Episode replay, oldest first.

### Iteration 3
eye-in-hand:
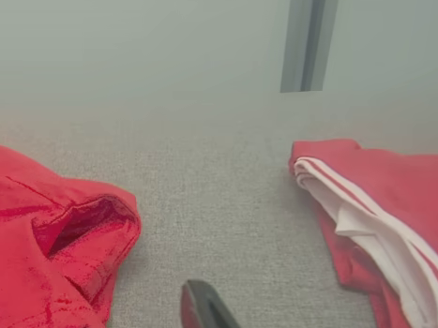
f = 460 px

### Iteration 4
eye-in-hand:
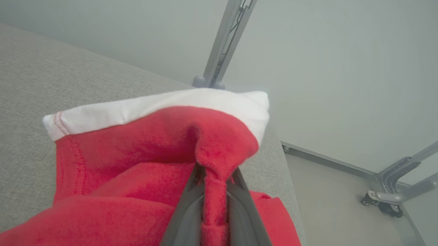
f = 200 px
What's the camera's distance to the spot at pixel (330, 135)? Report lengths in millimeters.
751mm
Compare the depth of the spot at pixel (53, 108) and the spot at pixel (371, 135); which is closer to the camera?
the spot at pixel (53, 108)
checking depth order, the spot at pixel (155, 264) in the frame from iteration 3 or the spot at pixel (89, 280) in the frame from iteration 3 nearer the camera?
the spot at pixel (89, 280) in the frame from iteration 3
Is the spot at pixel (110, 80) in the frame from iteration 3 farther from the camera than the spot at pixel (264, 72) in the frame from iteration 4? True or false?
true
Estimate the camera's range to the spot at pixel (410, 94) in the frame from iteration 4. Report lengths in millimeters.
613mm
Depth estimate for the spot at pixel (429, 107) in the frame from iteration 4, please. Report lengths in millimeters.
629mm
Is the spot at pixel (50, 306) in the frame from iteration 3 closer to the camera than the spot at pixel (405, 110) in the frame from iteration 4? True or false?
true
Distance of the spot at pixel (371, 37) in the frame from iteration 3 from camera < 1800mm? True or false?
true
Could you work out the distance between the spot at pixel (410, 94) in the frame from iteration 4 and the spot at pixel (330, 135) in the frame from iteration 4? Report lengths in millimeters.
257mm
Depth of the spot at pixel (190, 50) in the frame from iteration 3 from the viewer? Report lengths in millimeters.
777mm
